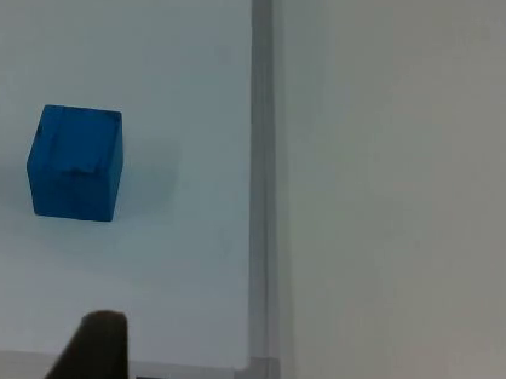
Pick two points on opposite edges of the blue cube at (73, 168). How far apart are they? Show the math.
Real size: about 6.8 cm
Edges: (69, 217), (80, 107)
Size in pixels = sqrt((80 - 69)^2 + (217 - 107)^2) = 111 px
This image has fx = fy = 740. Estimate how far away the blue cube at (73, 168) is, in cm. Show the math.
Distance from the camera = focal length * real size / size in pixels = 740 * 6.8 / 111 = 45.3 cm
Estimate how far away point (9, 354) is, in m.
0.40
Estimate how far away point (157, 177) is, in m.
0.48
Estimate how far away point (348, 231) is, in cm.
46.0
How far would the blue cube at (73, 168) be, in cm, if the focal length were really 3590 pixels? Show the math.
Distance from the camera = focal length * real size / size in pixels = 3590 * 6.8 / 111 = 219.9 cm
